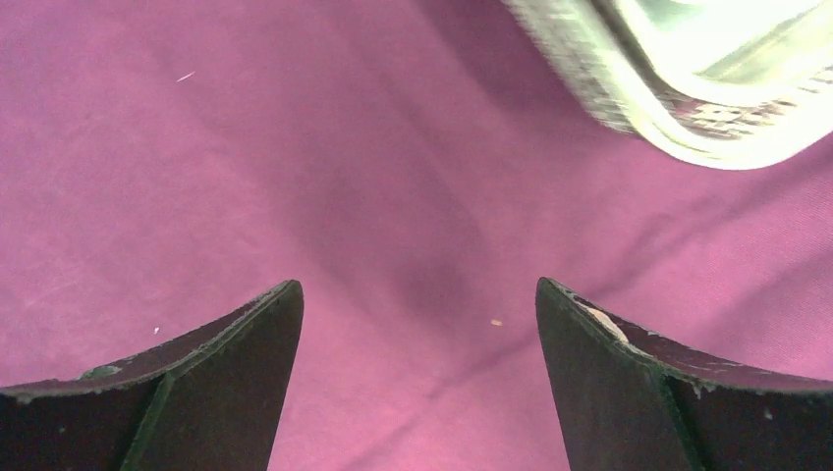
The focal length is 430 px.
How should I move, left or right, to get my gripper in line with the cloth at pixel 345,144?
Left
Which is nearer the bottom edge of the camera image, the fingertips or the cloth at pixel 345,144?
The fingertips
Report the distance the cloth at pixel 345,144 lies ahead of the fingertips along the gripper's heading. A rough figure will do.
7 centimeters
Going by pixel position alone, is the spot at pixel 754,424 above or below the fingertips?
Below
